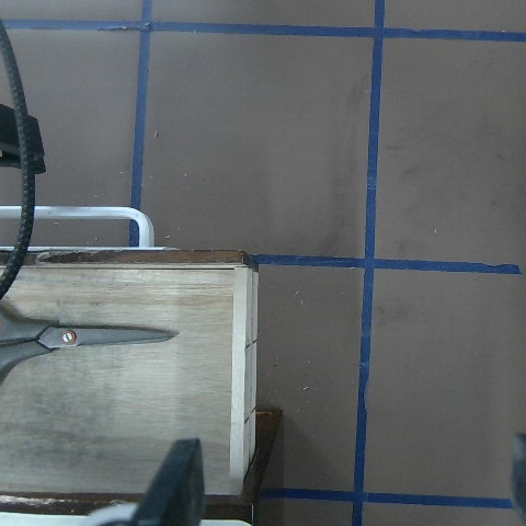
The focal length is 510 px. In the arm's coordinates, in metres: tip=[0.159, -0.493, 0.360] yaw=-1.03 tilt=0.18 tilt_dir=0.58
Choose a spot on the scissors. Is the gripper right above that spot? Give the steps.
Scissors: at (8, 339)
Where the gripper would land: (334, 348)
Error right in the picture ≈ -0.253 m
Error up in the picture ≈ 0.024 m
Picture right, in the arm's axes = (cos(yaw), sin(yaw)) = (cos(-1.03), sin(-1.03)) = (0.515, -0.857)
Picture up, in the arm's axes = (-sin(yaw), cos(yaw)) = (0.857, 0.515)
Move = error right * picture right + error up * picture up = -0.253 * (0.515, -0.857) + 0.024 * (0.857, 0.515) = (-0.110, 0.229) m
New position = tip + move = (0.159, -0.493) + (-0.110, 0.229) = (0.049, -0.264) m
Distance to move = sqrt((-0.110)^2 + 0.229^2) = 0.254 m
Lined up (within 0.02 m)? 0.254 >= 0.02, so no
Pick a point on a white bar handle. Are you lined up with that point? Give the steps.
White bar handle: at (141, 218)
Where the gripper would land: (334, 348)
Error right in the picture ≈ -0.141 m
Error up in the picture ≈ 0.110 m
Picture right, in the arm's axes = (cos(yaw), sin(yaw)) = (cos(-1.03), sin(-1.03)) = (0.515, -0.857)
Picture up, in the arm's axes = (-sin(yaw), cos(yaw)) = (0.857, 0.515)
Move = error right * picture right + error up * picture up = -0.141 * (0.515, -0.857) + 0.110 * (0.857, 0.515) = (0.022, 0.177) m
New position = tip + move = (0.159, -0.493) + (0.022, 0.177) = (0.181, -0.316) m
Distance to move = sqrt(0.022^2 + 0.177^2) = 0.178 m
Lined up (within 0.02 m)? 0.178 >= 0.02, so no
